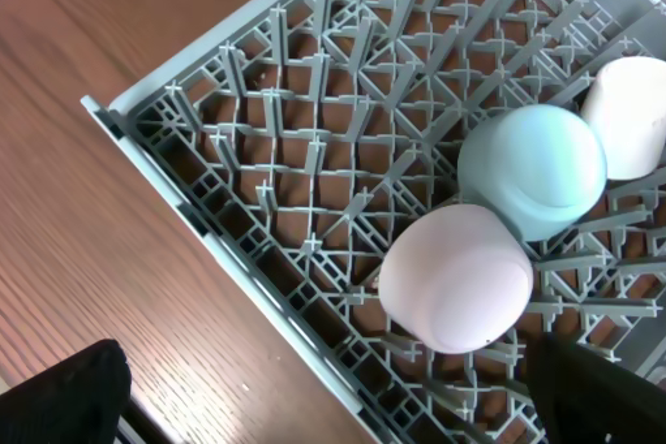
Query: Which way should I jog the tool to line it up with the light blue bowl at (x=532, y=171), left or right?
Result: Right.
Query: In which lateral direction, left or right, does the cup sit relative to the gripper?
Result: Right.
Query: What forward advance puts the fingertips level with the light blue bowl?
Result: 9.4 in.
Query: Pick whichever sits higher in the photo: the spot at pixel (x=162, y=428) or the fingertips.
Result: The fingertips.
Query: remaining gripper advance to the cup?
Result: 10.8 in.
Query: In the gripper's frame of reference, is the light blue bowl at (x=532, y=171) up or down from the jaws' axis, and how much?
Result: 1.8 in down.
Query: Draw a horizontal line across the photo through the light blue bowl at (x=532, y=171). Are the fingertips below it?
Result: Yes.
